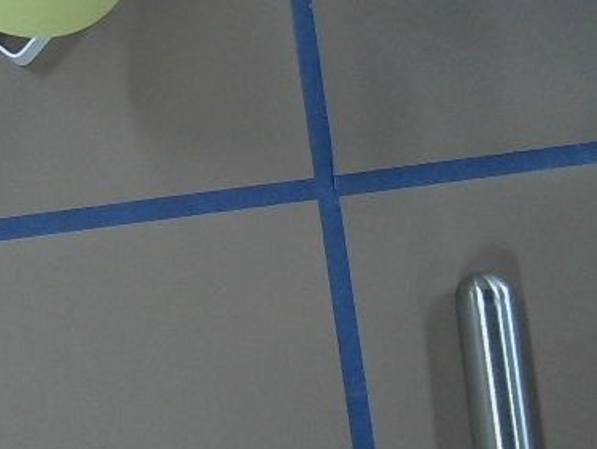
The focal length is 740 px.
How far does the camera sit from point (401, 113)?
1.126 ft

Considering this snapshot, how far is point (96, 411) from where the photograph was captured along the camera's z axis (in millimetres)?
319

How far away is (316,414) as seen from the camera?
1.089 ft

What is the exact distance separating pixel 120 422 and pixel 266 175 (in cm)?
12.7

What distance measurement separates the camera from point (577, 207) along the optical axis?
352 millimetres

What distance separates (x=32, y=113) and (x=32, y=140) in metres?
0.012

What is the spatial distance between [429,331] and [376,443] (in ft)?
0.179

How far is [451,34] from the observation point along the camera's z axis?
0.348 m

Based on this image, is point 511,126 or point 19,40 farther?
point 511,126

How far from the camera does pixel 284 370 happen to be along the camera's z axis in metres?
0.331

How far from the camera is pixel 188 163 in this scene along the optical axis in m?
0.330

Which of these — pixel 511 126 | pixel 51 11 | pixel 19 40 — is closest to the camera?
pixel 51 11

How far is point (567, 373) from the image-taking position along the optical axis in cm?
34.8

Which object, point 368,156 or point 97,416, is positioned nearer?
point 97,416

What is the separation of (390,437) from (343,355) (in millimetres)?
41

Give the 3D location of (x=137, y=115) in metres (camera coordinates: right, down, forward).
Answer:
(-0.072, -0.049, 0.328)

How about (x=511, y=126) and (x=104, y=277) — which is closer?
(x=104, y=277)

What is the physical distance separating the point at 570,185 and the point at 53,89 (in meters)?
0.239

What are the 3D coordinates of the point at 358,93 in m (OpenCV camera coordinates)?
(0.027, -0.060, 0.341)

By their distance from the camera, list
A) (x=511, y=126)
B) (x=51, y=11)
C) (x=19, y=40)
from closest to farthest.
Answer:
(x=51, y=11), (x=19, y=40), (x=511, y=126)

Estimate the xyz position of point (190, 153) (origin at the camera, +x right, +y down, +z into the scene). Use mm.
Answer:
(-49, -32, 330)

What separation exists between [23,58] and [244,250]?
0.425ft

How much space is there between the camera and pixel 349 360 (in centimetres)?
33.5
